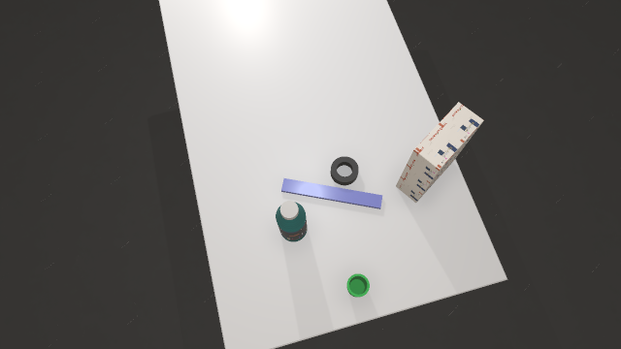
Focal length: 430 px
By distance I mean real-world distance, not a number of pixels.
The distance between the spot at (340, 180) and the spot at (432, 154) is 21.3 centimeters.
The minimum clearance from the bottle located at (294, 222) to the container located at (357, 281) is 11.6 centimeters.
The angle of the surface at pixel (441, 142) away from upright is 90 degrees.
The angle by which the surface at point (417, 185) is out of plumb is 0 degrees.
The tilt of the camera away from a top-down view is 21 degrees.
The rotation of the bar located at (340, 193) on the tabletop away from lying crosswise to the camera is 11 degrees.
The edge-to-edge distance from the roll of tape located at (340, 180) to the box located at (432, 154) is 7.8 centimeters.
